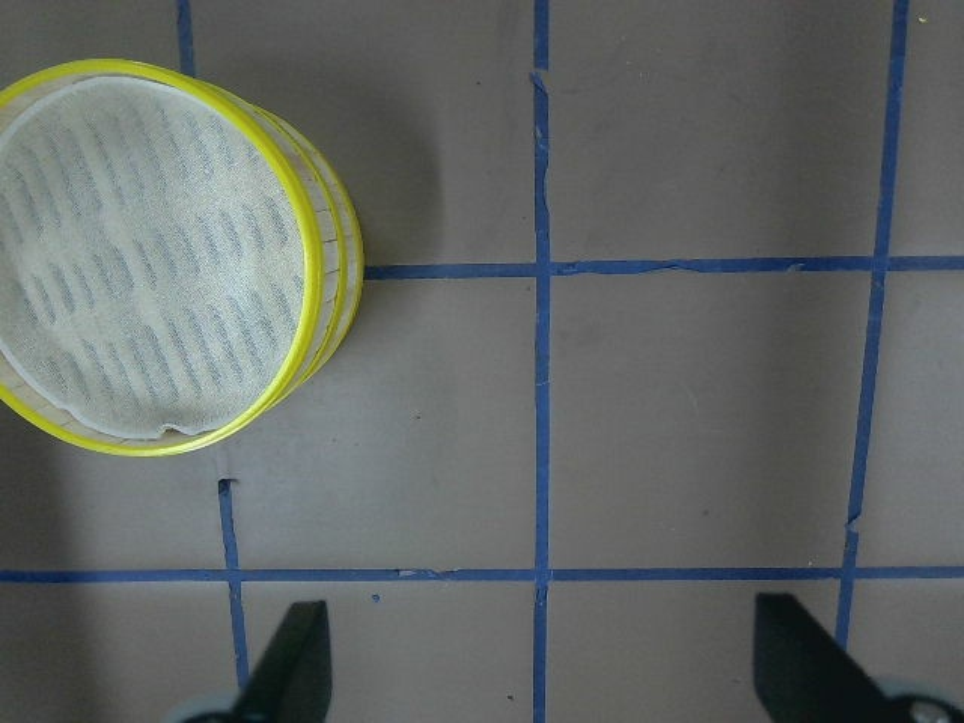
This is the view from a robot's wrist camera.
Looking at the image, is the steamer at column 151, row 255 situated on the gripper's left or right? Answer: left
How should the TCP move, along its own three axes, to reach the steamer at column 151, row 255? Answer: 8.3 in to the left, 3.8 in up and 10.3 in forward
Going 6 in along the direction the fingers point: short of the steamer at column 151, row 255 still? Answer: yep
